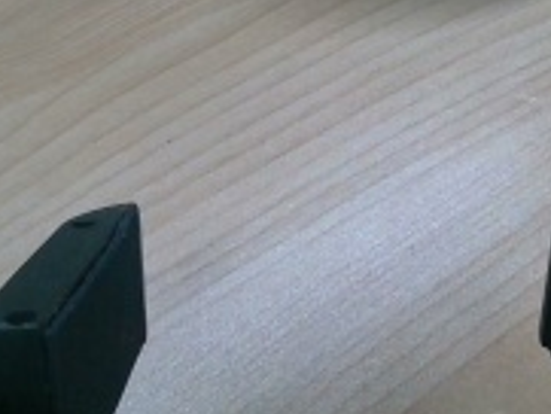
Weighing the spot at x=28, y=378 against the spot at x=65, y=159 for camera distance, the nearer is the spot at x=28, y=378.
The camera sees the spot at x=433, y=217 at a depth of 150 millimeters.
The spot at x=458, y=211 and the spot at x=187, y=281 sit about 63 millimeters from each other.
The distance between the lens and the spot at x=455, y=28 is 187 millimeters.
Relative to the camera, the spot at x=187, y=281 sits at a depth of 142 millimeters.
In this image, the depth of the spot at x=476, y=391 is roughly 127 millimeters.
